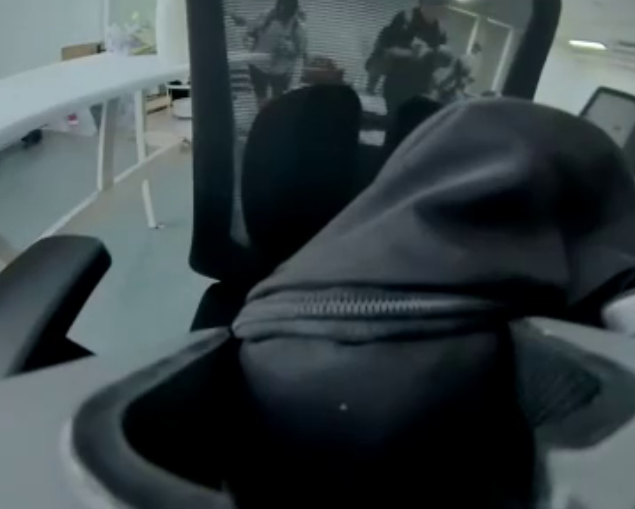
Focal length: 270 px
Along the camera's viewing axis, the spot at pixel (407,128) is 0.293 m out.
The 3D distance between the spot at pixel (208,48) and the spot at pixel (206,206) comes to 0.196 m.
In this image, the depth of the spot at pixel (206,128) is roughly 0.283 m.
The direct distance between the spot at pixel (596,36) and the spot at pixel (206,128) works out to 6.892 m.
